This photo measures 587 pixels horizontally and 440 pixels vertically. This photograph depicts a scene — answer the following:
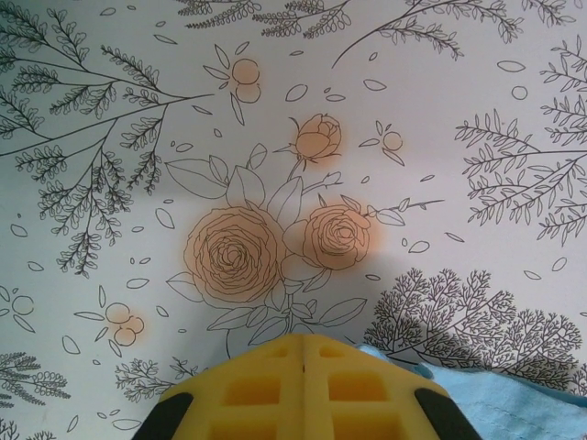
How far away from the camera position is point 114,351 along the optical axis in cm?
14.1

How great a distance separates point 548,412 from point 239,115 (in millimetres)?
168

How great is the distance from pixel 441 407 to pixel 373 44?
0.130 metres

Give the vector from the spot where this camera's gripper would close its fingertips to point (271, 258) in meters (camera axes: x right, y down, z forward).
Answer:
(-0.012, -0.019, 0.048)

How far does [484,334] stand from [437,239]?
4.4 cm

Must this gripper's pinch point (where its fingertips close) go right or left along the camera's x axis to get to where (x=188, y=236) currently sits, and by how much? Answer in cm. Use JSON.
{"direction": "left", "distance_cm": 4.4}

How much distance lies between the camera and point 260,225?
0.464ft

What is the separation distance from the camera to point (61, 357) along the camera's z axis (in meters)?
0.141

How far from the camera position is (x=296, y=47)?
5.47 inches

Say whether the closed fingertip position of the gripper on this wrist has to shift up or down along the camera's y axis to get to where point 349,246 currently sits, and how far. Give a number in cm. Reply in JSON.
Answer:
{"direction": "up", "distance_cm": 2.4}

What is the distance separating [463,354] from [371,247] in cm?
6.0

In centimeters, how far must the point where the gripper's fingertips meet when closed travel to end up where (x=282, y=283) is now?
5.0

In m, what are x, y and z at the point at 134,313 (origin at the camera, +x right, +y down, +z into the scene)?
(-0.064, 0.037, 0.141)

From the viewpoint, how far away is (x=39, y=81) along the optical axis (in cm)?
13.6

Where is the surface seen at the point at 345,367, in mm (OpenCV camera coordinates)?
(10, 30, 72)

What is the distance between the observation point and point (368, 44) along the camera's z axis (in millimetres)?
140

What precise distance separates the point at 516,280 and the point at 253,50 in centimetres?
14.1

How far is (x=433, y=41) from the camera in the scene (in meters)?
0.141

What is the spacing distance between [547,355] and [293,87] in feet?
0.498

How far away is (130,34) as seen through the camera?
0.137m

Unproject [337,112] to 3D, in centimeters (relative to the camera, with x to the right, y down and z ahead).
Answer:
(1.6, -4.3, 14.1)

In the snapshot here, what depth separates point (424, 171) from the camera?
143 mm
